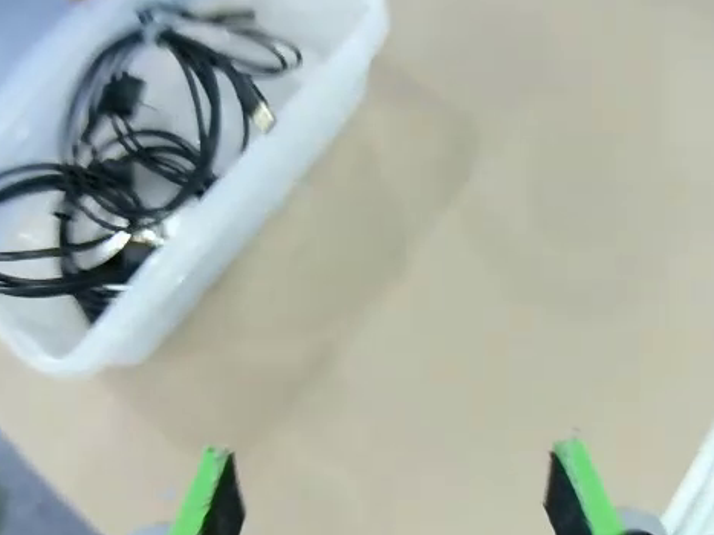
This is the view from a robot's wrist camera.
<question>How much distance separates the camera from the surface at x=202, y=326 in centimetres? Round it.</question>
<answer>around 40 cm</answer>
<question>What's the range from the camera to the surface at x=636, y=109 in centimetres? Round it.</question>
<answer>around 44 cm</answer>
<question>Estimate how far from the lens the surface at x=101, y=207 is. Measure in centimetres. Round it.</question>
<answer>around 43 cm</answer>
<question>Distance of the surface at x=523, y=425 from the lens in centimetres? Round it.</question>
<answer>around 37 cm</answer>
